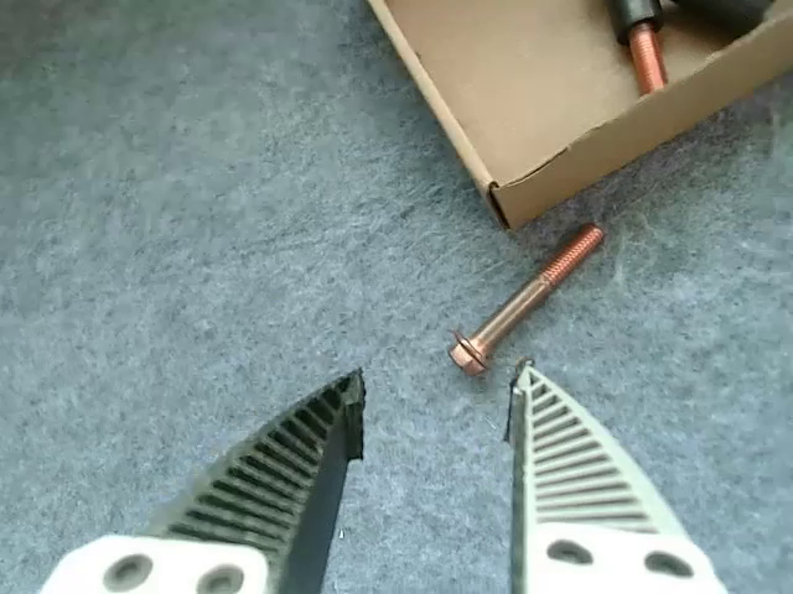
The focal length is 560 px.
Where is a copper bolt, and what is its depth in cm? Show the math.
Position in the image: (527, 298)
Endpoints: (458, 366), (587, 224)
Apparent span = √((587 − 458)² + (366 − 224)²) = 192 px
Physical span ≈ 7.5 cm
Depth = focal length × physical span ÷ apparent span = 560 × 7.5 ÷ 192 = 21.9 cm
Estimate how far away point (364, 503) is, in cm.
23.3
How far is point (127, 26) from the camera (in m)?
0.336
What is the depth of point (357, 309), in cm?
24.9
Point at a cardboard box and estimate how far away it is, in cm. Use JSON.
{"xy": [582, 149], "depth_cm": 18.5}
